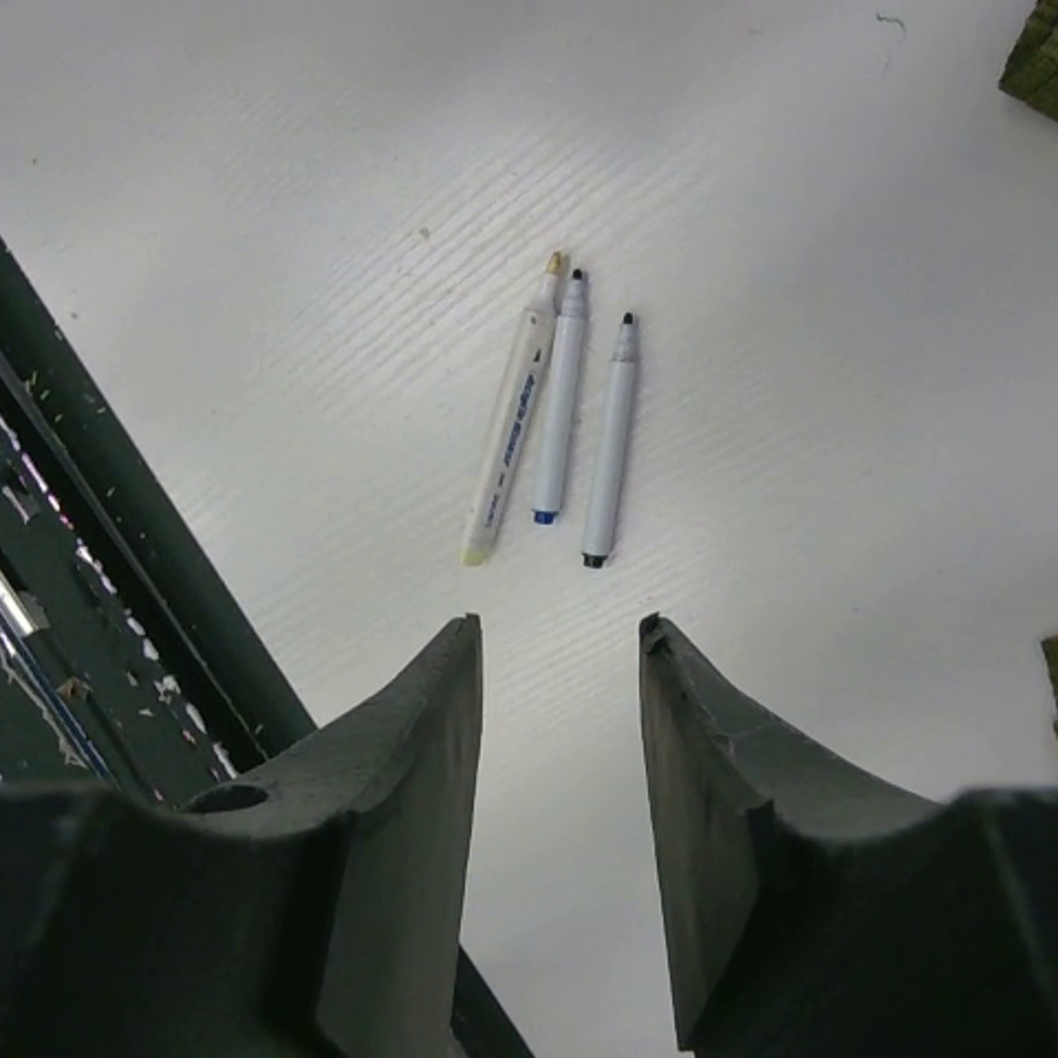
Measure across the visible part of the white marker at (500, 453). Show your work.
Real span ≈ 11.1 cm
Endpoints: (469, 565), (558, 253)
Span in pixels = sqrt((558 - 469)^2 + (565 - 253)^2) = 324 px
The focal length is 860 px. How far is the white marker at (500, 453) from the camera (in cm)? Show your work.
Depth = focal length * real span / span in pixels = 860 * 11.1 / 324 = 29.5 cm
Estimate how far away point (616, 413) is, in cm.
28.8
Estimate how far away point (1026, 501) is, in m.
0.266
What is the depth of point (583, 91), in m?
0.276
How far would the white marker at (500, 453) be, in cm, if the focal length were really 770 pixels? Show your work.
Depth = focal length * real span / span in pixels = 770 * 11.1 / 324 = 26.4 cm
